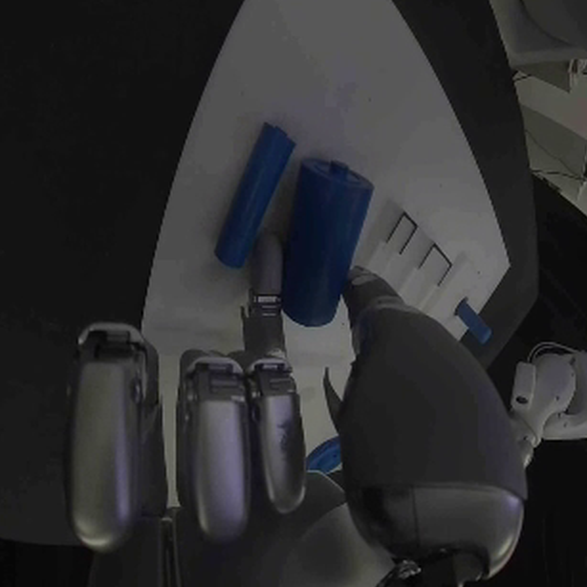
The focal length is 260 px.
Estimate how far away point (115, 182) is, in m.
0.09
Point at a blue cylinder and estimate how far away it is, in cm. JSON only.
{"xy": [329, 203], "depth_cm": 9.9}
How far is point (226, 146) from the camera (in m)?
0.10
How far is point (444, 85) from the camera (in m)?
0.11
